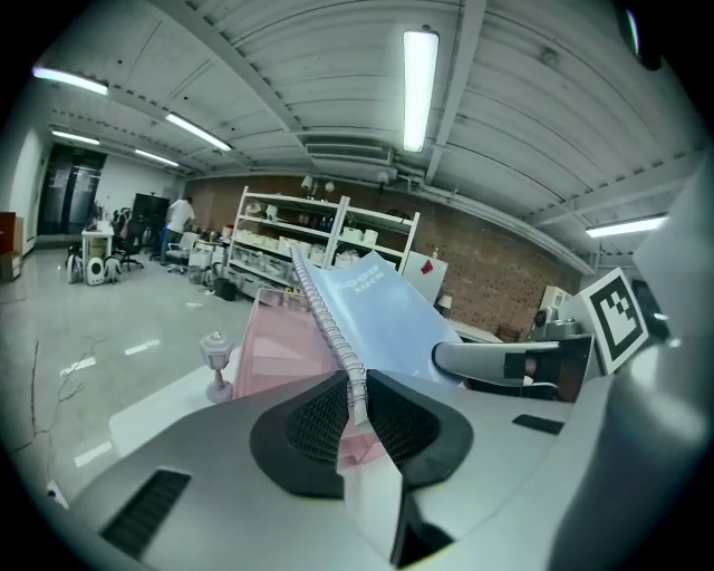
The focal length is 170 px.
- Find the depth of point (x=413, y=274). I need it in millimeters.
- Its depth is about 2063 millimeters.
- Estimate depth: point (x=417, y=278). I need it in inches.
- About 81.0 inches.
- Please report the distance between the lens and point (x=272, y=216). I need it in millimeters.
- 2396 millimeters or so.
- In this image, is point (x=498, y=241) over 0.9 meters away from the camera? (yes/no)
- Yes
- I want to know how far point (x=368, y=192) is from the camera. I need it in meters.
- Depth: 2.643 meters.
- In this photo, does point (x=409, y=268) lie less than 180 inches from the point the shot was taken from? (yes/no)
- Yes
